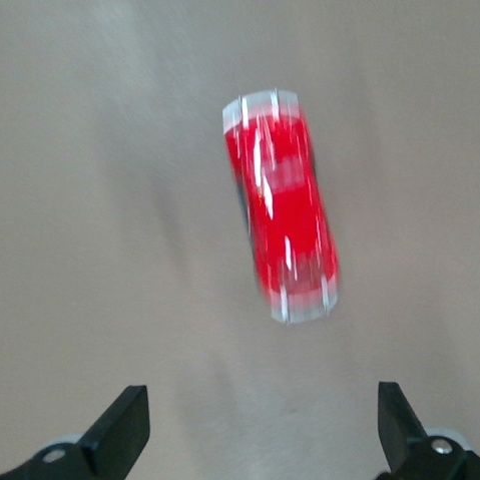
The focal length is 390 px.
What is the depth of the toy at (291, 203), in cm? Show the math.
Actual size ≈ 4.0 cm
Endpoints: (245, 215), (319, 197)
Size in the image = √((319 − 245)² + (215 − 197)²) = 76 px
Distance from the camera = focal length × actual size / size in the image = 390 × 4.0 / 76 = 20.5 cm
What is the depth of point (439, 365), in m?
0.247
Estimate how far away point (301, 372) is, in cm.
23.8
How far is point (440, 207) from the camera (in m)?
0.240
